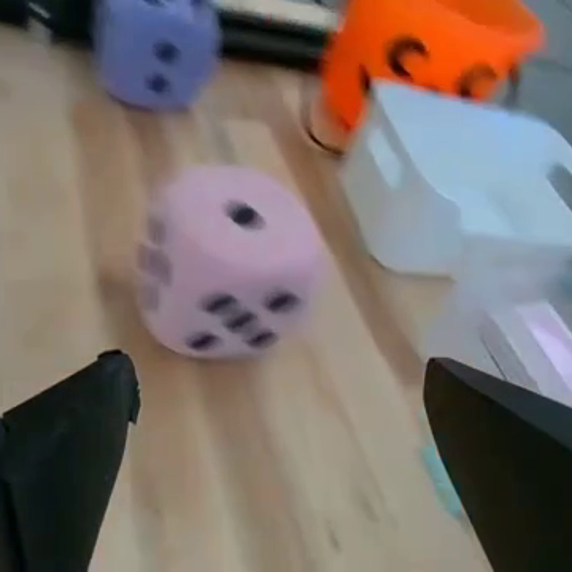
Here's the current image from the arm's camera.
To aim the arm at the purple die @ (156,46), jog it 6.7cm left and 8.8cm up.
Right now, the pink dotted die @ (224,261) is 13.4cm from the gripper tips.
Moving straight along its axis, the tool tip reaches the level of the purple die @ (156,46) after 32.7cm.
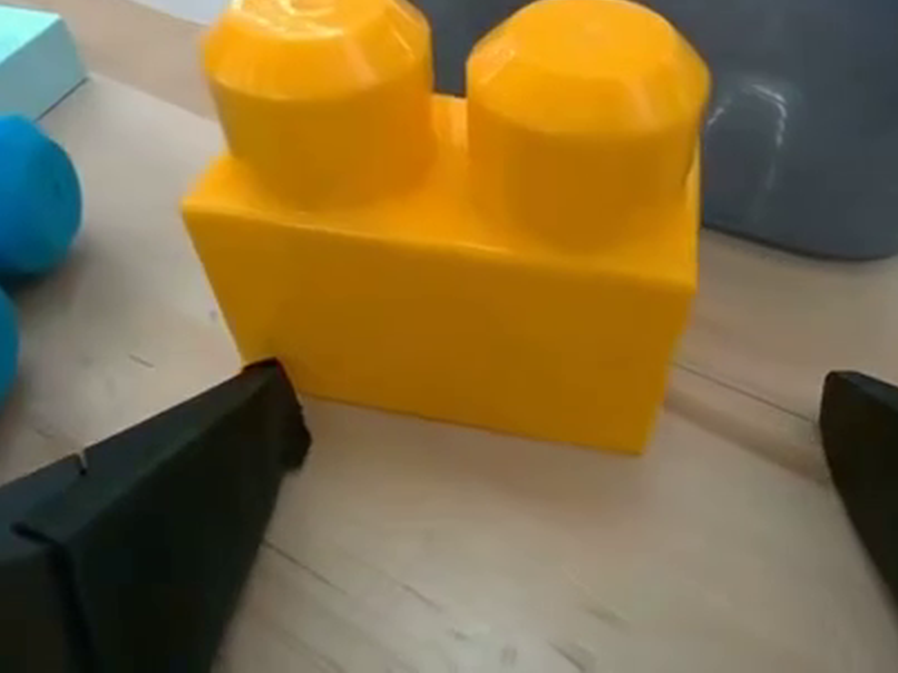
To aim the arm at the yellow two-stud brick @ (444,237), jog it 1.6cm left and 3.0cm up.
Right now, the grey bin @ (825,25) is 6.6cm from the gripper tips.
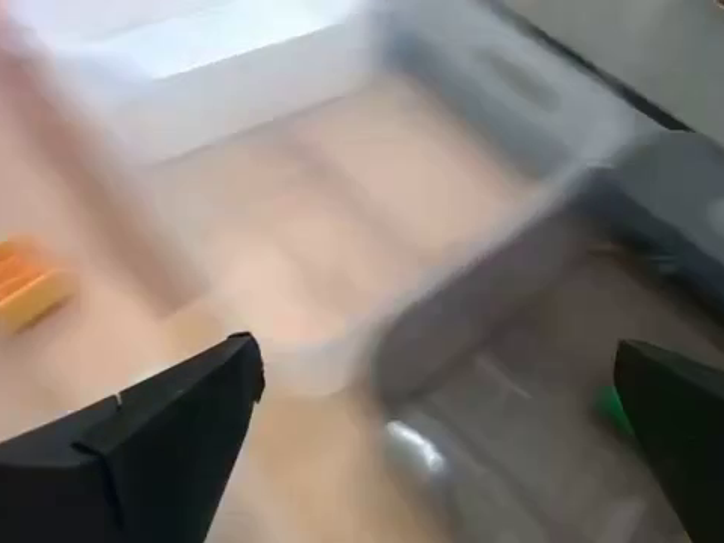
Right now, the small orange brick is 21.5cm from the gripper tips.
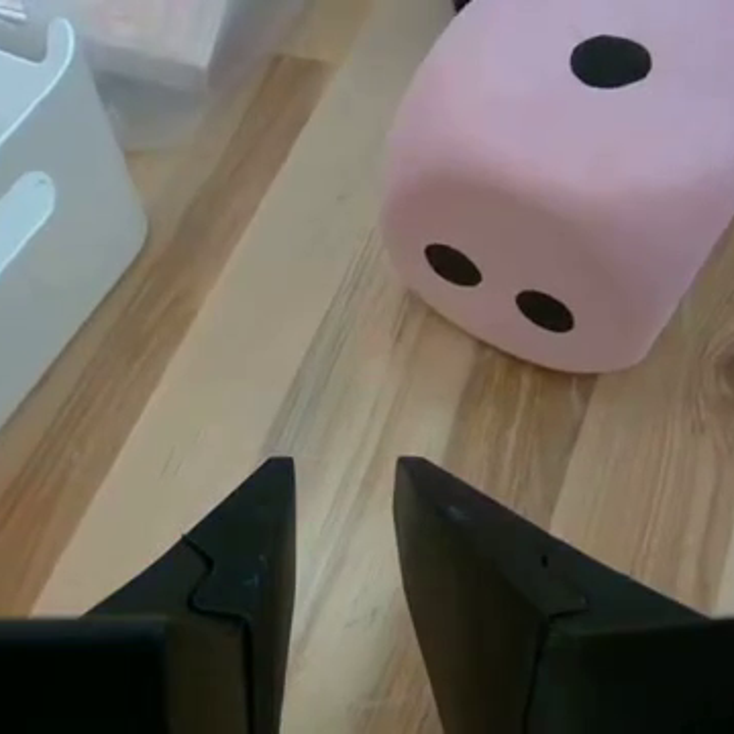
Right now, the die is 8.4cm from the gripper tips.
